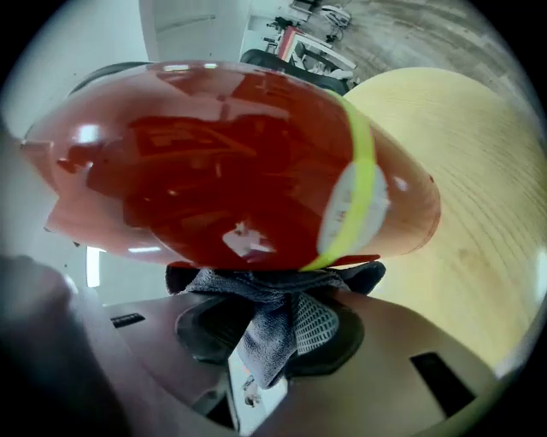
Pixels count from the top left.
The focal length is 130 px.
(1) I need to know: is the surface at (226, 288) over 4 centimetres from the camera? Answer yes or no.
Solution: yes
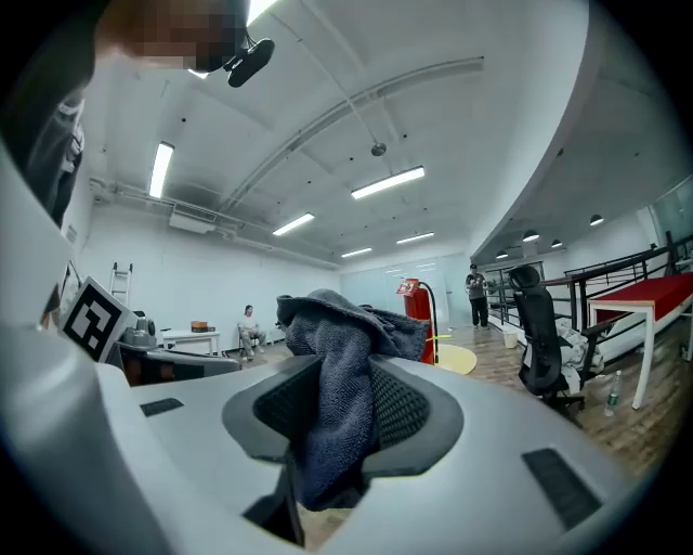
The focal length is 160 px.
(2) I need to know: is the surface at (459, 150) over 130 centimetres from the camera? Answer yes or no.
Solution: yes
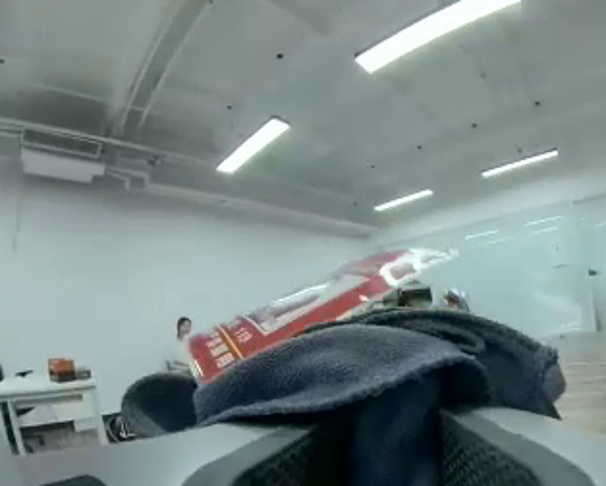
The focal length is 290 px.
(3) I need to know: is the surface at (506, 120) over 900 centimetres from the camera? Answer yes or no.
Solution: no
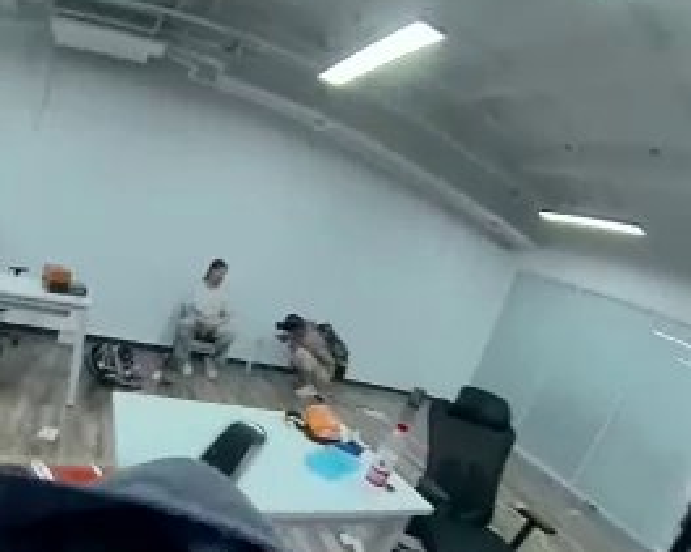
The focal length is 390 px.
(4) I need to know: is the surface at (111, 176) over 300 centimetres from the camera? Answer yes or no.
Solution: yes
